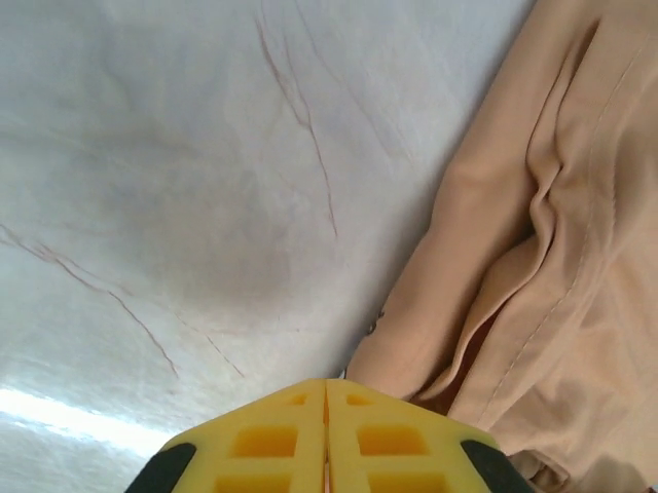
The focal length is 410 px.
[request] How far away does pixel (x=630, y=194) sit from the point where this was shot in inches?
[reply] 4.6 inches.
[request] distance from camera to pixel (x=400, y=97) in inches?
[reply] 3.9 inches.
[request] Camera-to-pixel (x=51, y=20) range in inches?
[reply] 2.8 inches.
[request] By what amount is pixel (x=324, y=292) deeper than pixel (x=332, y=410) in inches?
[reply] 1.4 inches.
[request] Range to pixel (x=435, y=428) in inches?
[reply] 2.7 inches.
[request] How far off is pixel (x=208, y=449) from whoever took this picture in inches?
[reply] 2.4 inches.
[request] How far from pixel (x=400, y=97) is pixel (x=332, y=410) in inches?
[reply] 2.9 inches.
